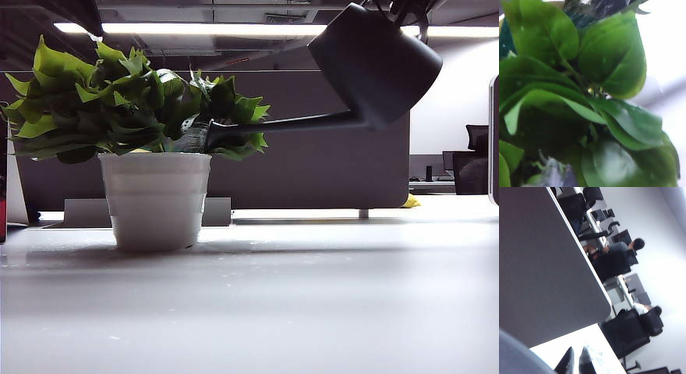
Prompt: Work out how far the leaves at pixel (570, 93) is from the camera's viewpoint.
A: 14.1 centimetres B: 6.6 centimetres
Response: A: 14.1 centimetres

